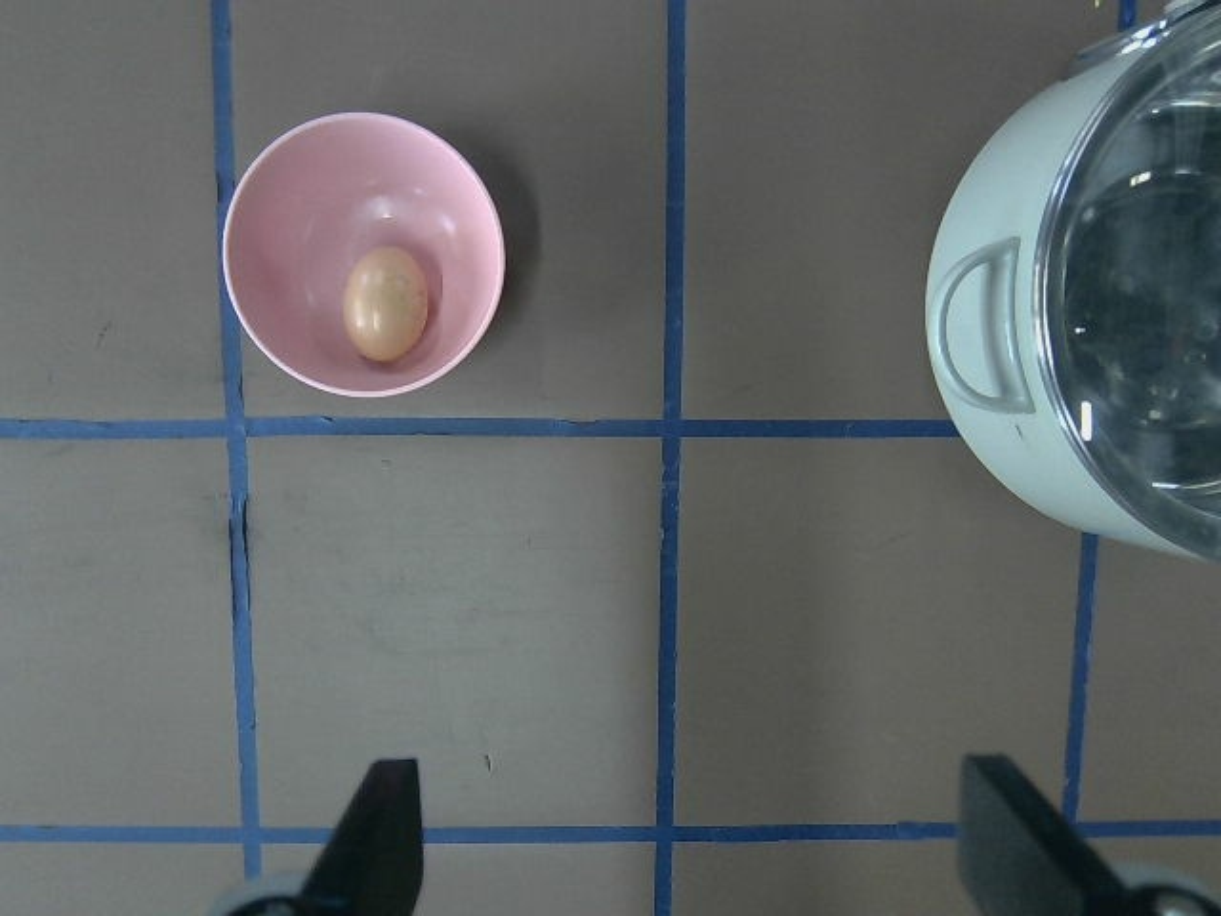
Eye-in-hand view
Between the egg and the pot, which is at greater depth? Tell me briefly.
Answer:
The egg sits farther back.
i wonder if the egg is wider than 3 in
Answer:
nope
